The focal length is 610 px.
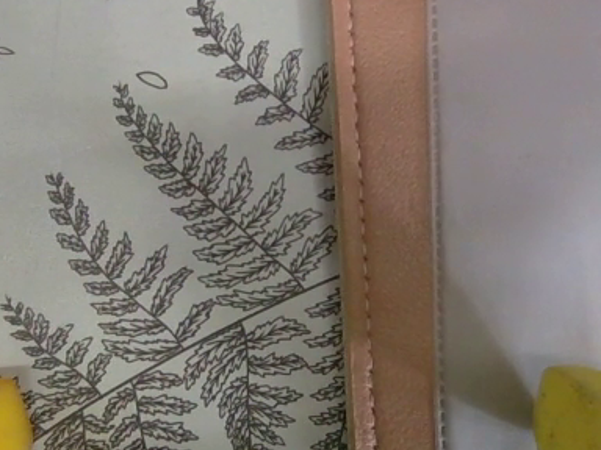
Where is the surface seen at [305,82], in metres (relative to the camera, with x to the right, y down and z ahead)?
(0.001, -0.024, 0.101)

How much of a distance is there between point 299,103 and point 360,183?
0.055ft

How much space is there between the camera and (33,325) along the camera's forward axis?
0.096 meters

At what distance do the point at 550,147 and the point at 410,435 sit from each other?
2.05 inches

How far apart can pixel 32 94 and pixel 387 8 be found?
60 mm

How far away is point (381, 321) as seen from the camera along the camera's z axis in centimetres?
10.0

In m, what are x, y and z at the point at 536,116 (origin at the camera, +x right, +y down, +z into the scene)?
(0.039, -0.018, 0.102)

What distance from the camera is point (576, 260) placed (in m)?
0.103

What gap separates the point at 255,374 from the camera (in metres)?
0.099

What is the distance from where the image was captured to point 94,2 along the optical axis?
97 mm

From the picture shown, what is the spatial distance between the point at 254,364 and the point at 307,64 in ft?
0.164

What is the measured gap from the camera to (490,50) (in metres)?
0.101

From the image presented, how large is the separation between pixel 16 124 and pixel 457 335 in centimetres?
7.9

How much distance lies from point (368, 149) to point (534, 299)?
3.6 cm

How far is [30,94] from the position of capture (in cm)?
9.6

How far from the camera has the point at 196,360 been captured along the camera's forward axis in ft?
0.323

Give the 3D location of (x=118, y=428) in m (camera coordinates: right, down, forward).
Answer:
(-0.029, 0.032, 0.097)

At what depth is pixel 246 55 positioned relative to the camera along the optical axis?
10.0 centimetres
